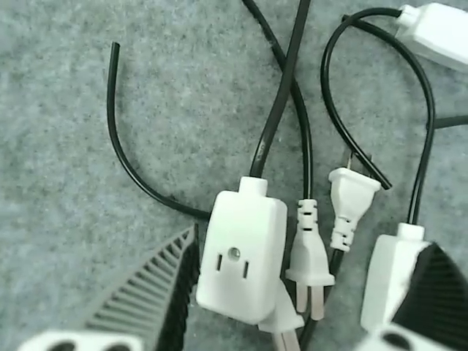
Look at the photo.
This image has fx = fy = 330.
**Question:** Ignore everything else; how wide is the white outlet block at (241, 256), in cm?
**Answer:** 3.0

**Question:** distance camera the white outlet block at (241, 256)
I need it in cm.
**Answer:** 12.0

